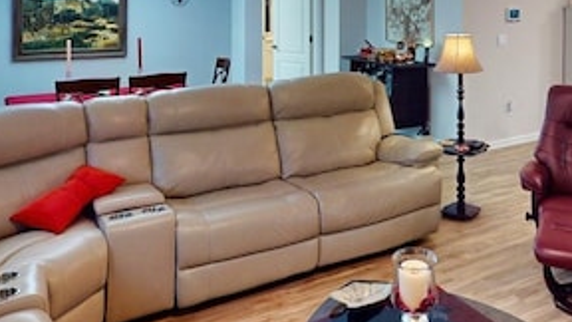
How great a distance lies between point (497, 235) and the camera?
4.37 m

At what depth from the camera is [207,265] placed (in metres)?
3.54

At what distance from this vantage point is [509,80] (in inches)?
277

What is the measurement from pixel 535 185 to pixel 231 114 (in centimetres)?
190

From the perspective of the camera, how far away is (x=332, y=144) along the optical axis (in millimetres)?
4414

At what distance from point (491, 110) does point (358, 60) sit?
1760mm

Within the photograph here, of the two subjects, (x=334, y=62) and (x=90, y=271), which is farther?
(x=334, y=62)

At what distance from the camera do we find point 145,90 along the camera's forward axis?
17.6ft

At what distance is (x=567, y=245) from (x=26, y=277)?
2397 mm

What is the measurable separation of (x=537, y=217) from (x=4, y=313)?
2.63m

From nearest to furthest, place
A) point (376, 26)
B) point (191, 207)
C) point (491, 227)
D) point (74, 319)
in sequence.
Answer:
point (74, 319)
point (191, 207)
point (491, 227)
point (376, 26)

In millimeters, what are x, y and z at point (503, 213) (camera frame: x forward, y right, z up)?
(4798, 1625, -398)

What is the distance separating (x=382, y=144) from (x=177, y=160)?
4.63ft

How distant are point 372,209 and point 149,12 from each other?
4684mm

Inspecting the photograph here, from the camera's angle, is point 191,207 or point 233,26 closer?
point 191,207

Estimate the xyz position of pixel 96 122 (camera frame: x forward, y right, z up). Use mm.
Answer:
(3910, -1023, 225)

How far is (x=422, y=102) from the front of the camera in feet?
24.2

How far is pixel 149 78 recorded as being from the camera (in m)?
5.65

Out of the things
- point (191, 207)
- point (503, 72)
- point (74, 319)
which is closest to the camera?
point (74, 319)

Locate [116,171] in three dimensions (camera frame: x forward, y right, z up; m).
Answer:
(3.87, -0.90, -0.05)

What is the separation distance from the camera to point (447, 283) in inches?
146

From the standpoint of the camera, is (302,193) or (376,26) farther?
(376,26)

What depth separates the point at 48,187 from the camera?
366cm
